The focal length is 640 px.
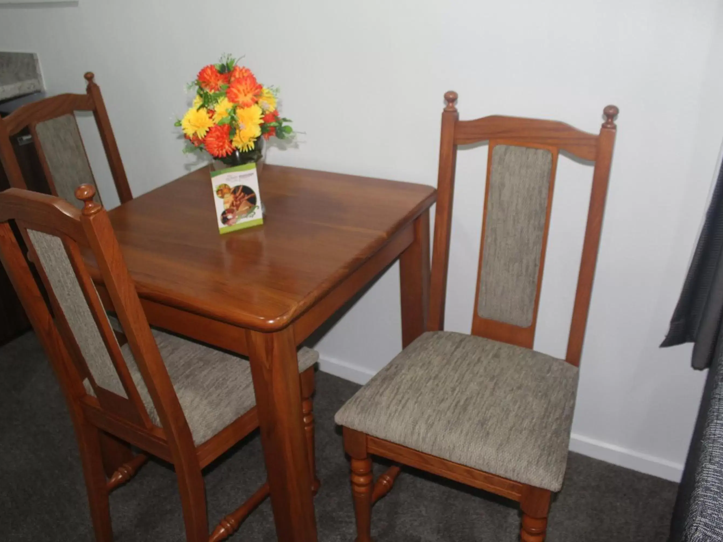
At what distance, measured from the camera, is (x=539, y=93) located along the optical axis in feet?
5.32

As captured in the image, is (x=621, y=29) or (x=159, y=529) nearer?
(x=621, y=29)

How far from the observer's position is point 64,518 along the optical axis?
1.84 metres

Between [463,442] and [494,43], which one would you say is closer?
[463,442]

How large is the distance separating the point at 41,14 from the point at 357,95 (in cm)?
140

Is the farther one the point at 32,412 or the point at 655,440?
the point at 32,412

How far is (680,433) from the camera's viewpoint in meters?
1.83

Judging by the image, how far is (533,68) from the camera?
1.60m

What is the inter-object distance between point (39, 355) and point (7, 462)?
23.7 inches

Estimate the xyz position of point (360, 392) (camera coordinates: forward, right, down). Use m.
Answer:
(1.51, 0.00, 0.29)

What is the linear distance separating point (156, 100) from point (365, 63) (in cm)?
88

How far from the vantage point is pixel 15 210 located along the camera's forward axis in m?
1.17

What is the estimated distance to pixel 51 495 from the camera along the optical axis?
192cm

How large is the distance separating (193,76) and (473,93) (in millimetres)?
996

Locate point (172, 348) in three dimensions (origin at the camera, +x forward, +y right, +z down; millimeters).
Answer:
(1642, -492, 200)

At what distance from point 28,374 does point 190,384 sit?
1.31 meters

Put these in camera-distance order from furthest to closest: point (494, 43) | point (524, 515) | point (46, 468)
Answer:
point (46, 468), point (494, 43), point (524, 515)

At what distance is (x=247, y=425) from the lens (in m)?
1.53

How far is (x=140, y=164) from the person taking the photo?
8.08ft

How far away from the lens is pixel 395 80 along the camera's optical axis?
180 cm

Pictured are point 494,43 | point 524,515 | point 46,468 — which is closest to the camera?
point 524,515

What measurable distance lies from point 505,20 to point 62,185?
1386 millimetres
